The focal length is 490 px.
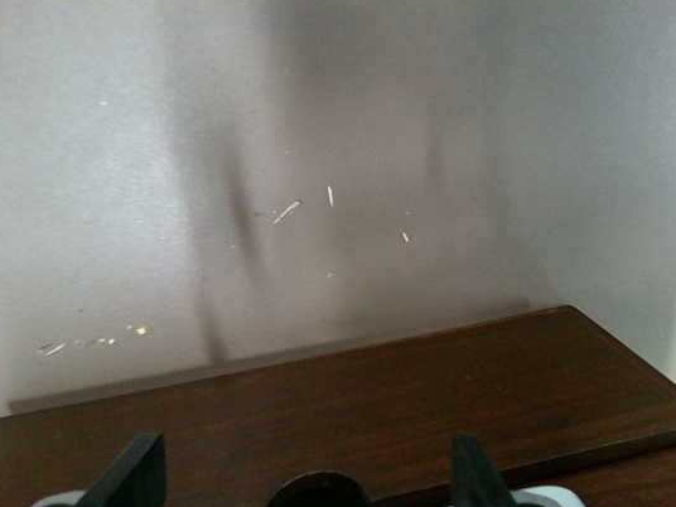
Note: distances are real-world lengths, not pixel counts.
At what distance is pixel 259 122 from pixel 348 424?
14.7 cm

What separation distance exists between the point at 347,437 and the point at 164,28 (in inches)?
7.69

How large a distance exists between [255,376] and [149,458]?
0.12 meters

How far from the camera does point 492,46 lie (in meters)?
0.24

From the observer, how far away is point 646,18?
0.801 feet

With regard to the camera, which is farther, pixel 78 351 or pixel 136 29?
pixel 78 351

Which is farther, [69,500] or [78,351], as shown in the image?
[78,351]

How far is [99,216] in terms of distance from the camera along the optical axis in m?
0.23

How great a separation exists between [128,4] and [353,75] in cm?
10.1

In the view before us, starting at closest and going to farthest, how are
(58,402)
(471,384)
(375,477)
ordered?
(375,477) < (471,384) < (58,402)

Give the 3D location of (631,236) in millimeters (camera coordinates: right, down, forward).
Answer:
(174, -10, 287)

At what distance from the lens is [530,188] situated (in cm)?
26.6

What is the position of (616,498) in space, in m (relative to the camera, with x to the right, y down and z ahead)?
(0.103, 0.091, 0.178)

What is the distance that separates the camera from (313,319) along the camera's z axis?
0.27 m

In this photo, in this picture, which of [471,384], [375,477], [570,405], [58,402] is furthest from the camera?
[58,402]

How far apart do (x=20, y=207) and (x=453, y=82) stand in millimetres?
214

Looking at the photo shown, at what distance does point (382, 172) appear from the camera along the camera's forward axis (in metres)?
0.25

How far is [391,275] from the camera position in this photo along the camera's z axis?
0.889ft

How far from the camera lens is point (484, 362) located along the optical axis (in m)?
0.25

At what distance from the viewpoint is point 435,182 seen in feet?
0.84

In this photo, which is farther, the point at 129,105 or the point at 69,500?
the point at 129,105

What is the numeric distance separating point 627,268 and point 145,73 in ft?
0.94

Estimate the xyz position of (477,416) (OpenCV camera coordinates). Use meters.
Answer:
(0.063, 0.074, 0.218)
